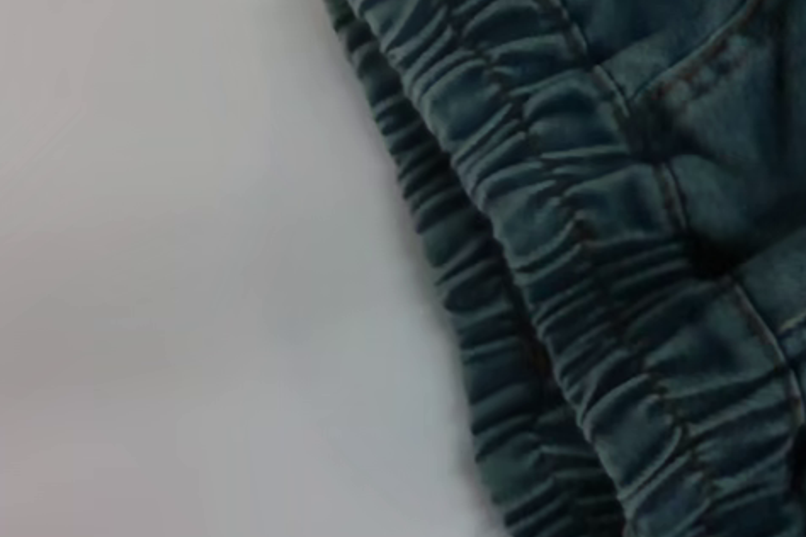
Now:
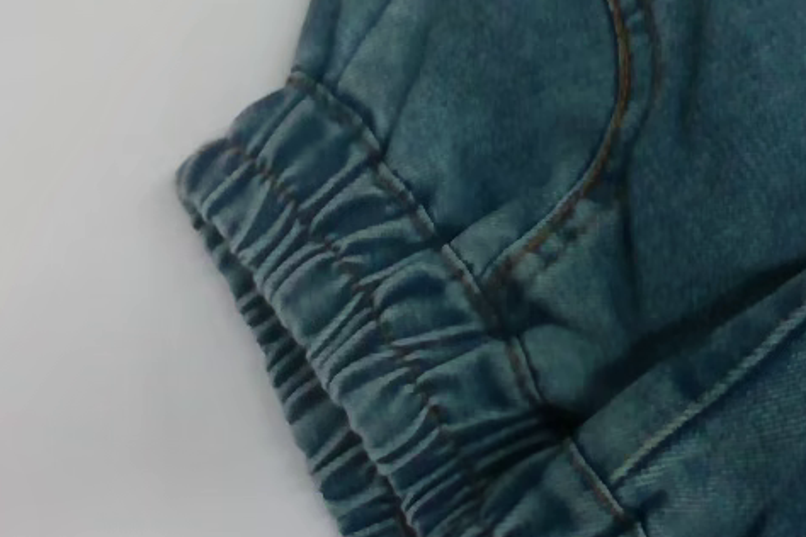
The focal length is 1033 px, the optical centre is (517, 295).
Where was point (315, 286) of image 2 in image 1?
[465, 91]
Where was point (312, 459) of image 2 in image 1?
[439, 269]
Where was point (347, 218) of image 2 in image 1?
[500, 28]
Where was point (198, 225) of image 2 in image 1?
[340, 25]
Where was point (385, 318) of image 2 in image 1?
[534, 130]
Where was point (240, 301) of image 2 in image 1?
[376, 108]
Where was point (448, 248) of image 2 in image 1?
[599, 69]
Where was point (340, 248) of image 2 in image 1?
[492, 57]
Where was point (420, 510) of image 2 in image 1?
[553, 325]
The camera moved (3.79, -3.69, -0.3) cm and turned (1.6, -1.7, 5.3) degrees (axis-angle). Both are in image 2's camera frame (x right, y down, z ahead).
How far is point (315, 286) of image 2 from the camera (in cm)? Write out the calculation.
Match in image 1: (465, 91)
Lens distortion: small
Without the rotation = (465, 91) rotated by (-1.6, 1.7, -5.3) degrees = (479, 125)
Parallax in x = 479 - 315 = 164 px
Pixels from centre = 479 - 517 = -38 px
Depth = (focal length * move right - pixels from centre * move ahead) / parallax = (1033 * 3.79 - (-38) * (-0.3)) / 164 = (3915.07 - 11.4) / 164 = 3903.67 / 164 = 23.8 cm
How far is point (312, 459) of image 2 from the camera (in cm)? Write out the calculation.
Match in image 1: (439, 269)
Lens distortion: small
Without the rotation = (439, 269) rotated by (-1.6, 1.7, -5.3) degrees = (469, 304)
Parallax in x = 469 - 312 = 157 px
Pixels from centre = 469 - 517 = -48 px
Depth = (focal length * move right - pixels from centre * move ahead) / parallax = (1033 * 3.79 - (-48) * (-0.3)) / 157 = (3915.07 - 14.4) / 157 = 3900.67 / 157 = 24.8 cm
